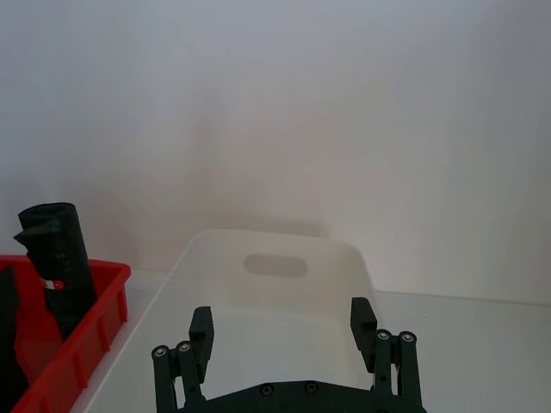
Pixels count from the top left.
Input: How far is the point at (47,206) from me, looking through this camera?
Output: 32.7 cm
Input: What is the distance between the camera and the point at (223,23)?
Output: 38.4 cm
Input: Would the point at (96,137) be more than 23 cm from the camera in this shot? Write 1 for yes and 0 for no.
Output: 1
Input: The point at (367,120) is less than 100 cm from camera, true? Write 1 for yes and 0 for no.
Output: 1
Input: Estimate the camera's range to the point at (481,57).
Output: 38.1 cm
